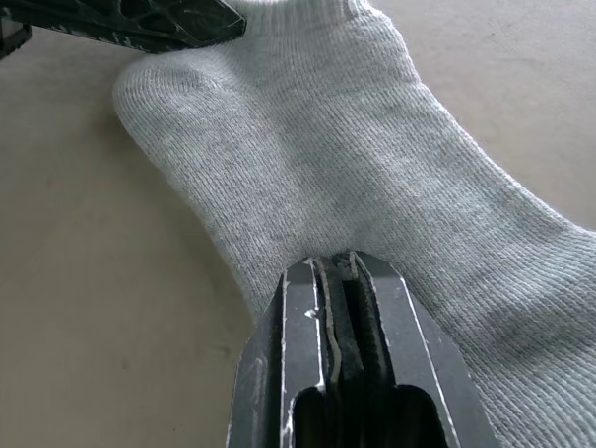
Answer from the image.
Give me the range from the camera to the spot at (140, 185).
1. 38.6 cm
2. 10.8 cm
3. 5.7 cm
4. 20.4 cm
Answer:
2
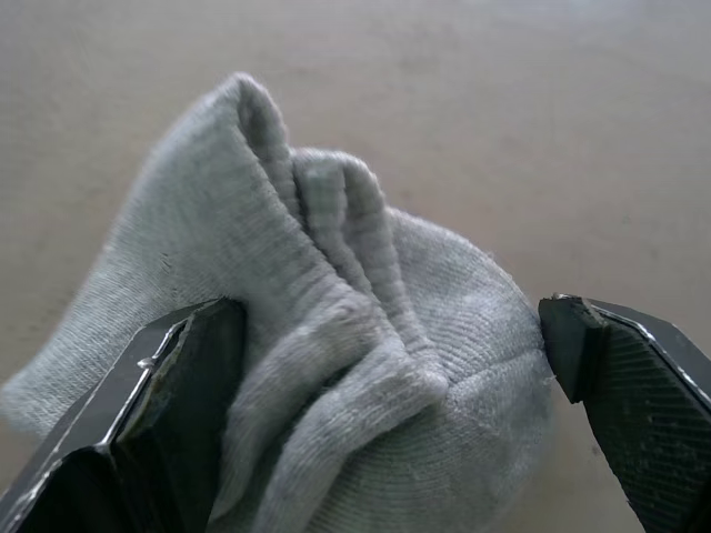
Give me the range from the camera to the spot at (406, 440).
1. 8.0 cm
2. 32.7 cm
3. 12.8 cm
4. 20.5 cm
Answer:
1
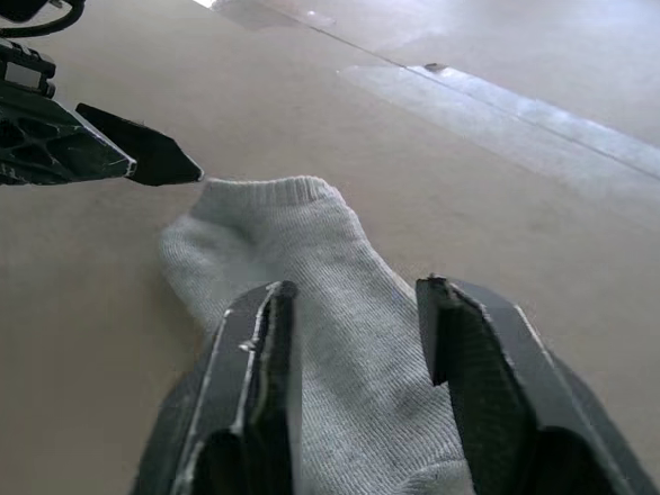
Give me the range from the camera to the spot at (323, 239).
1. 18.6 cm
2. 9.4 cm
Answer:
1
